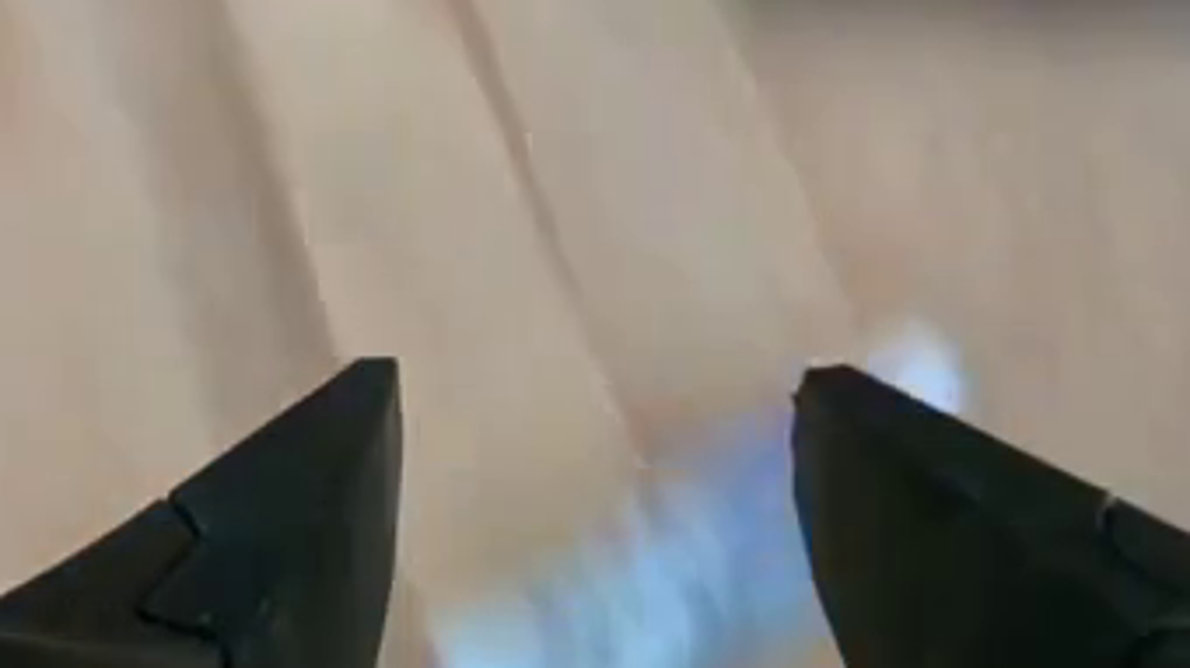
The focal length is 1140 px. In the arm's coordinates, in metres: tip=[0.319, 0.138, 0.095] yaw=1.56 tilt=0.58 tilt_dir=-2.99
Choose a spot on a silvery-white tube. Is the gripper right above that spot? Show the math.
Silvery-white tube: at (670, 571)
Where the gripper would land: (598, 426)
Error right in the picture: about 0.011 m
Error up in the picture: about -0.025 m
Picture right, in the arm's axes = (cos(yaw), sin(yaw)) = (cos(1.56), sin(1.56)) = (0.011, 1.000)
Picture up, in the arm's axes = (-sin(yaw), cos(yaw)) = (-1.000, 0.011)
Move = error right * picture right + error up * picture up = 0.011 * (0.011, 1.000) + (-0.025) * (-1.000, 0.011) = (0.025, 0.011) m
New position = tip + move = (0.319, 0.138) + (0.025, 0.011) = (0.344, 0.149) m
Distance to move = sqrt(0.025^2 + 0.011^2) = 0.027 m
Lined up (within 0.02 m)? 0.027 >= 0.02, so no
